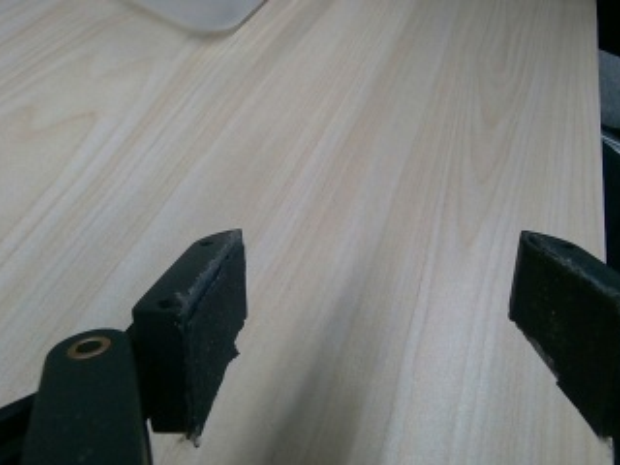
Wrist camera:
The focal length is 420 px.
Query: Depth to the surface at <117, 243>, please.
Result: I'd say 15.5 cm.
Query: Say the depth of the surface at <274, 26>.
Result: 23.2 cm.
Query: Are the camera and the surface at <64, 136> separated by more than 10 cm? (Y/N)
Result: Y
